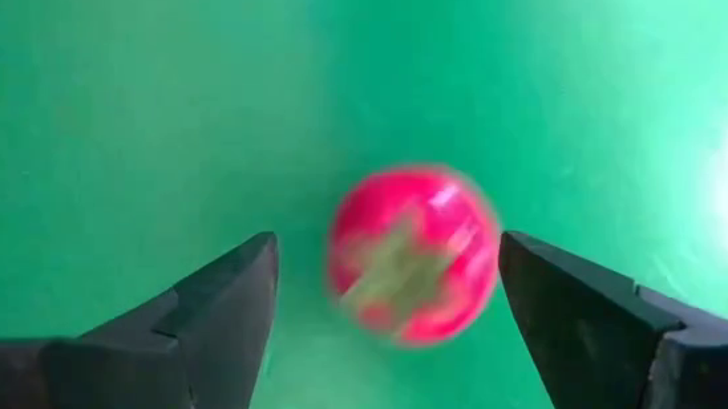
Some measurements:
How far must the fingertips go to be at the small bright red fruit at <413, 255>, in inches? 1.8 in
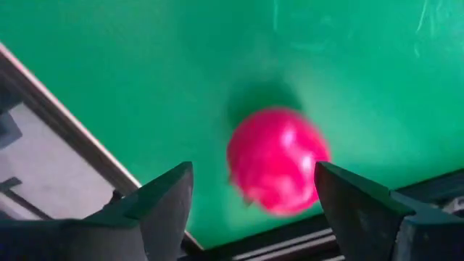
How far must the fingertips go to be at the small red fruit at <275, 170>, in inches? 1.5 in
